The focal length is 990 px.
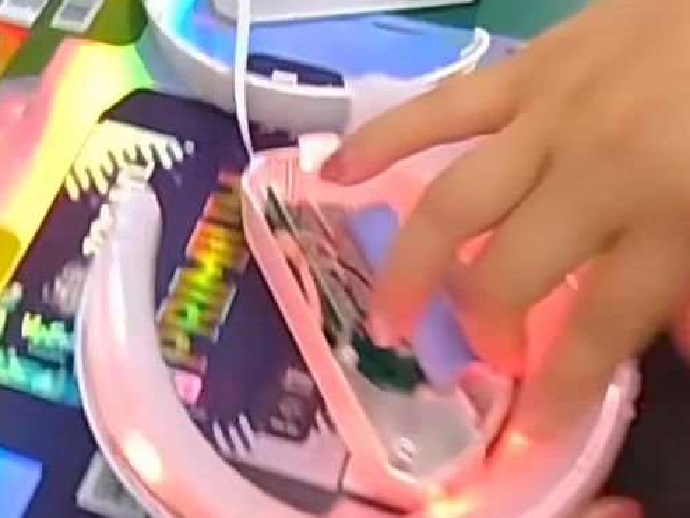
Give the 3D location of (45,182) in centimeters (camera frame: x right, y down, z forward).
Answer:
(-12.0, -3.1, 38.5)

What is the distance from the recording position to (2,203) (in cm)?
37.6

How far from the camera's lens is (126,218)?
0.275 metres

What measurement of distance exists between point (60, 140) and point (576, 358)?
0.747 ft

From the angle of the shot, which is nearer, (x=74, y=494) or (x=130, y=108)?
(x=74, y=494)

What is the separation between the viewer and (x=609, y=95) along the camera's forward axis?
0.867ft

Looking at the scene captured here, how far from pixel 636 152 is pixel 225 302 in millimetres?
163

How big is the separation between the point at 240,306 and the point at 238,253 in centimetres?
2.2

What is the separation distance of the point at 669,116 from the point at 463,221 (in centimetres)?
5.7

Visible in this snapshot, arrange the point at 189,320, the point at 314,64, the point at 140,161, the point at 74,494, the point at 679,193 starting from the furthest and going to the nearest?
1. the point at 314,64
2. the point at 140,161
3. the point at 189,320
4. the point at 74,494
5. the point at 679,193

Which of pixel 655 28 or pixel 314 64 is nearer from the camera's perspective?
pixel 655 28

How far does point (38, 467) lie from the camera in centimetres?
31.8

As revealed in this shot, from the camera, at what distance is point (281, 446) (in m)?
0.332

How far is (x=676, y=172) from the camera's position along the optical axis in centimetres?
25.3

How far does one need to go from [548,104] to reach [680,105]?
0.032 m

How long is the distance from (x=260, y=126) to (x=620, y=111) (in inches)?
7.05

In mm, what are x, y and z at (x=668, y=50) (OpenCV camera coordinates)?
(83, -54, 267)

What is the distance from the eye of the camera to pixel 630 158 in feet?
0.839

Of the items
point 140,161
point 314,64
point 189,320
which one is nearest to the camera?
point 189,320

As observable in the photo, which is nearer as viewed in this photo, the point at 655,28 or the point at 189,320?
the point at 655,28

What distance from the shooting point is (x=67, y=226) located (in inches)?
14.54

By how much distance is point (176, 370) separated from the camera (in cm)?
34.3

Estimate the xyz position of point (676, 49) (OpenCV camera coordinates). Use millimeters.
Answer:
(85, -55, 267)
